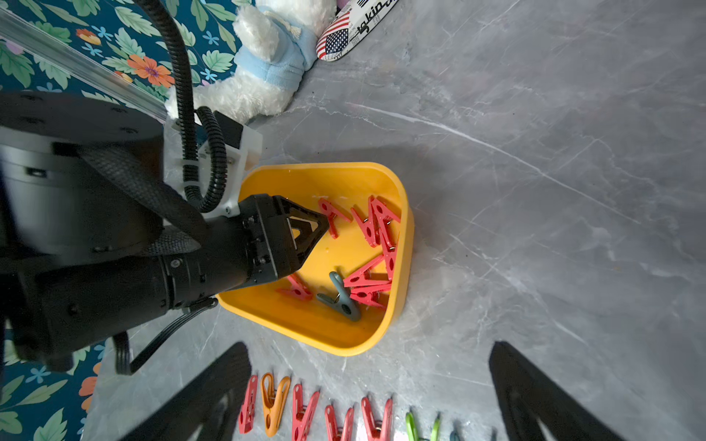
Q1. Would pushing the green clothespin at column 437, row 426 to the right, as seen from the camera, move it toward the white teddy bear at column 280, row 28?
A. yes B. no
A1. B. no

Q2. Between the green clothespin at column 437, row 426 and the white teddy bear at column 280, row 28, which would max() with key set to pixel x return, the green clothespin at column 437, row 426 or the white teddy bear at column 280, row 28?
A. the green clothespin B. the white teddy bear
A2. A. the green clothespin

